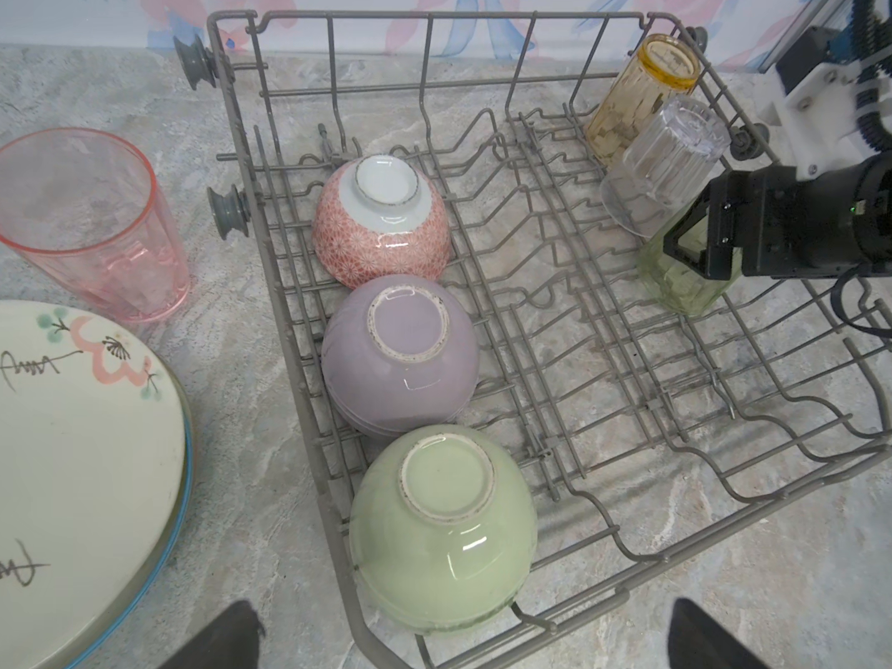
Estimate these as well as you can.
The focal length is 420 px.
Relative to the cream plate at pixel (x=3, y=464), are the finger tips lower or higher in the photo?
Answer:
In the photo, the finger tips appear lower than the cream plate at pixel (x=3, y=464).
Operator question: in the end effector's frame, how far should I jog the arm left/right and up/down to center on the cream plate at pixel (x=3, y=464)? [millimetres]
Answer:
It's 252 millimetres to the left and 54 millimetres down.
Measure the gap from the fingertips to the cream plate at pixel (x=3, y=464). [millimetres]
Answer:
My estimate: 289 millimetres.
